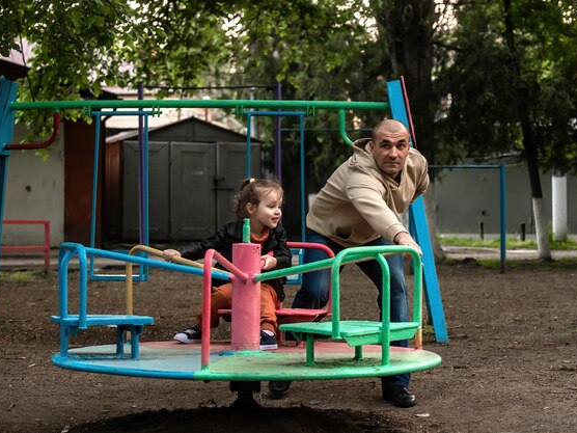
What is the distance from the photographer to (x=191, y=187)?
23119mm

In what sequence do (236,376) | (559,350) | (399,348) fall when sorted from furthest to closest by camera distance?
(559,350)
(399,348)
(236,376)

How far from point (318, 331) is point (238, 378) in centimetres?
38

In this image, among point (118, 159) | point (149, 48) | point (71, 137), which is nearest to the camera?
point (149, 48)

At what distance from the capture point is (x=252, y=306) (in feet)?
15.2

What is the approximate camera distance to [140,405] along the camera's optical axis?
5580mm

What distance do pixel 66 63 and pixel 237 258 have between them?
7.37m

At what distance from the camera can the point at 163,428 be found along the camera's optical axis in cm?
451

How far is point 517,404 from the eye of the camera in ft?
17.7

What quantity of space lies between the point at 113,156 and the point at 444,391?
60.0 feet

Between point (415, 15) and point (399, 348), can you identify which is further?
point (415, 15)

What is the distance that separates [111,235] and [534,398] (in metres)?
18.2

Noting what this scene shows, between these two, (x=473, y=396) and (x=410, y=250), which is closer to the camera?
(x=410, y=250)

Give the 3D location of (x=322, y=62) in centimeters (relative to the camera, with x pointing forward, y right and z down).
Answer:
(1975, 61, -279)

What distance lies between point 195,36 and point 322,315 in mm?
10650

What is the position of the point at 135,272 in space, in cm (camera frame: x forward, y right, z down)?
(1360, -192, 70)

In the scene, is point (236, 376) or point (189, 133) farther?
point (189, 133)

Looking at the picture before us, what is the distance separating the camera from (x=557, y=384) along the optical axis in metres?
5.92

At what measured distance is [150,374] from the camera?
4.02m

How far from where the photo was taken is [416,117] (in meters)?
16.8

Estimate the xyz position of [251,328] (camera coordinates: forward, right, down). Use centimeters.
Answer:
(469, -16, 48)

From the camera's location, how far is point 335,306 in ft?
13.3

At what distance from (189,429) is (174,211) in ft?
60.6
